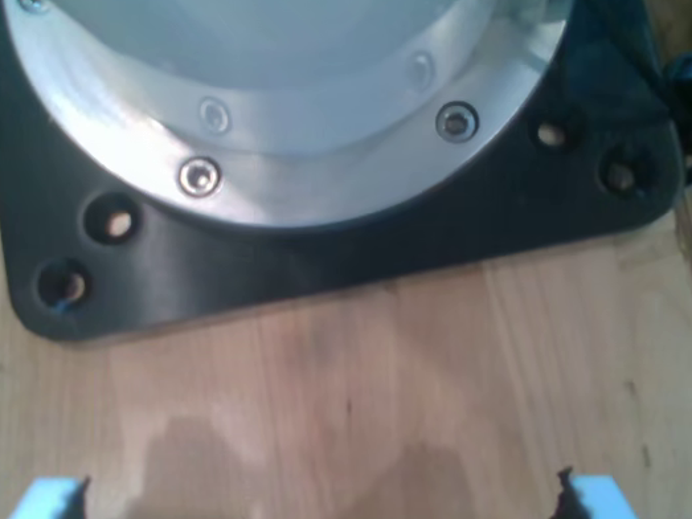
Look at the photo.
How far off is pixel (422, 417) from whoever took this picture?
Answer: 171 mm, roughly.
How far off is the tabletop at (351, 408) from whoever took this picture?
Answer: 172 mm, roughly.
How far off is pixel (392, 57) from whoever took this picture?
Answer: 105 mm, roughly.
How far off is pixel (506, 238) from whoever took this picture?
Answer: 171 mm, roughly.
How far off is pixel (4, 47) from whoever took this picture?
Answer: 183 mm, roughly.
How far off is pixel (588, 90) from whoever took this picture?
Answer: 169 mm, roughly.
